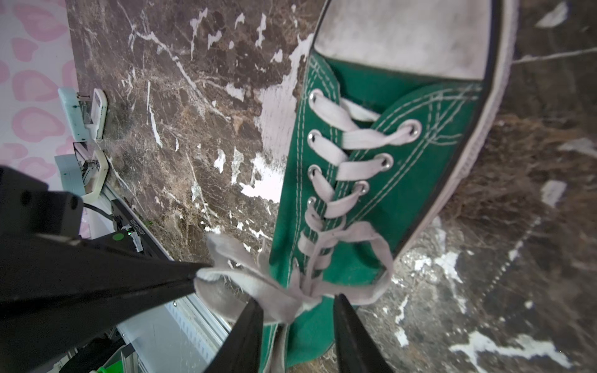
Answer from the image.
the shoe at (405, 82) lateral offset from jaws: 45 millimeters to the right.
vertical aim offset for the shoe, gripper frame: 85 millimeters up.
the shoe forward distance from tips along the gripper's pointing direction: 31 millimeters.
